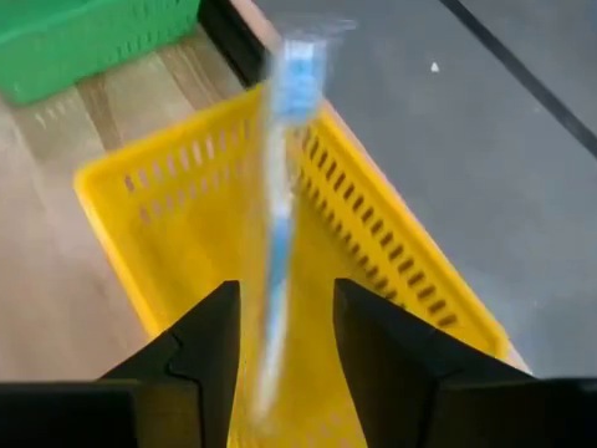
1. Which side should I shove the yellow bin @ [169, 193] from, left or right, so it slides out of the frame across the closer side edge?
right
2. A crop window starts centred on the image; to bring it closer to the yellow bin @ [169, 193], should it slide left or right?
left
